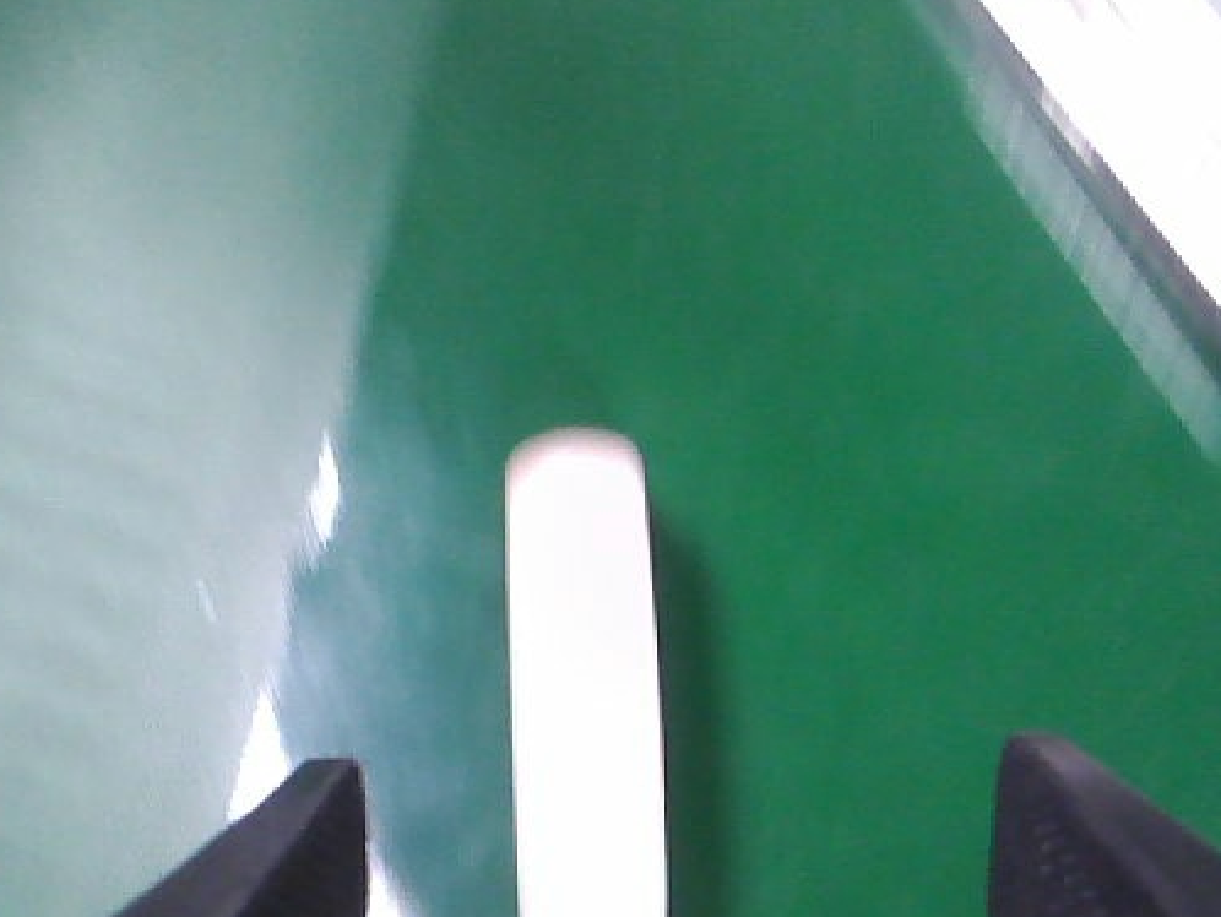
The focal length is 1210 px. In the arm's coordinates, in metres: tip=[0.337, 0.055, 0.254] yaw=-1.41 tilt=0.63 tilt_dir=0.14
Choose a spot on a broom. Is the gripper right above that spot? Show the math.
Broom: pixel (579, 722)
Spot straight below the gripper: (644, 844)
Offset right in the image ≈ -0.017 m
Offset up in the image ≈ 0.031 m
Image right, in the arm's axes = (cos(yaw), sin(yaw)) = (cos(-1.41), sin(-1.41)) = (0.160, -0.987)
Image up, in the arm's axes = (-sin(yaw), cos(yaw)) = (0.987, 0.160)
Move = offset right · image right + offset up · image up = -0.017 · (0.160, -0.987) + 0.031 · (0.987, 0.160) = (0.028, 0.022) m
New position = tip + move = (0.337, 0.055) + (0.028, 0.022) = (0.365, 0.077) m
Length of the move = √(0.028² + 0.022²) = 0.036 m
Lined up (within 0.02 m)? 0.036 ≥ 0.02, so no
